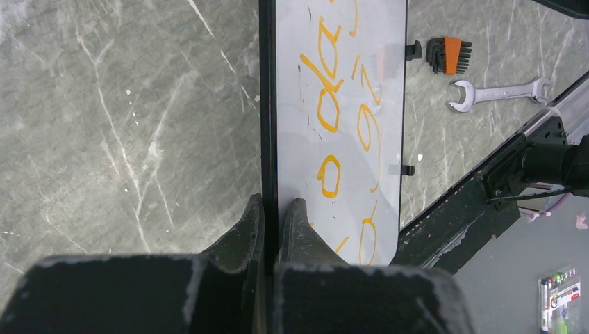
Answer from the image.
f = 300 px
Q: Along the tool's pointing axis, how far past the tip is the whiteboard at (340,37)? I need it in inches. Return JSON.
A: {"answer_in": 3.8}
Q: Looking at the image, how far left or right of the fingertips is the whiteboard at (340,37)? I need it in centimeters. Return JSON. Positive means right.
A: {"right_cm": 3.4}
